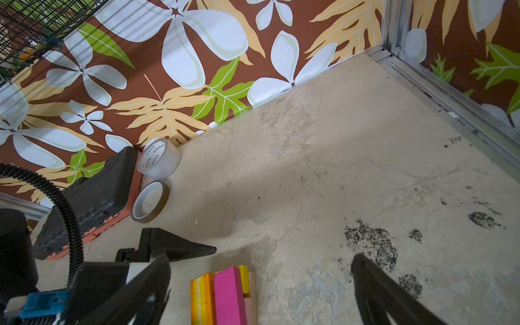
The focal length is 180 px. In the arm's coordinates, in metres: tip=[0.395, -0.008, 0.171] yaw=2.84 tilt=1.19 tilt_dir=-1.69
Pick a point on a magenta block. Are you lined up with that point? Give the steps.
Magenta block: pixel (230, 305)
Going straight down, the gripper lands at: (317, 295)
Offset right in the image ≈ -0.087 m
Offset up in the image ≈ -0.007 m
Image right, in the arm's axes = (cos(yaw), sin(yaw)) = (cos(2.84), sin(2.84)) = (-0.955, 0.297)
Image up, in the arm's axes = (-sin(yaw), cos(yaw)) = (-0.297, -0.955)
Move = offset right × image right + offset up × image up = -0.087 × (-0.955, 0.297) + (-0.007) × (-0.297, -0.955) = (0.085, -0.019) m
Target = tip + move = (0.395, -0.008) + (0.085, -0.019) = (0.480, -0.027) m
Length of the move = √(0.085² + (-0.019)²) = 0.087 m
Lined up (within 0.02 m)? 0.087 ≥ 0.02, so no
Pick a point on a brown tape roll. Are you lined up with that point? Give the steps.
Brown tape roll: pixel (152, 198)
Going straight down, the gripper lands at: (317, 295)
Offset right in the image ≈ -0.340 m
Offset up in the image ≈ 0.192 m
Image right, in the arm's axes = (cos(yaw), sin(yaw)) = (cos(2.84), sin(2.84)) = (-0.955, 0.297)
Image up, in the arm's axes = (-sin(yaw), cos(yaw)) = (-0.297, -0.955)
Move = offset right × image right + offset up × image up = -0.340 × (-0.955, 0.297) + 0.192 × (-0.297, -0.955) = (0.268, -0.284) m
Target = tip + move = (0.395, -0.008) + (0.268, -0.284) = (0.663, -0.292) m
Length of the move = √(0.268² + (-0.284)²) = 0.390 m
Lined up (within 0.02 m)? 0.390 ≥ 0.02, so no
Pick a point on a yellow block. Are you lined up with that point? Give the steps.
Yellow block: pixel (201, 286)
Going straight down, the gripper lands at: (317, 295)
Offset right in the image ≈ -0.130 m
Offset up in the image ≈ 0.012 m
Image right, in the arm's axes = (cos(yaw), sin(yaw)) = (cos(2.84), sin(2.84)) = (-0.955, 0.297)
Image up, in the arm's axes = (-sin(yaw), cos(yaw)) = (-0.297, -0.955)
Move = offset right × image right + offset up × image up = -0.130 × (-0.955, 0.297) + 0.012 × (-0.297, -0.955) = (0.121, -0.050) m
Target = tip + move = (0.395, -0.008) + (0.121, -0.050) = (0.516, -0.058) m
Length of the move = √(0.121² + (-0.050)²) = 0.131 m
Lined up (within 0.02 m)? 0.131 ≥ 0.02, so no
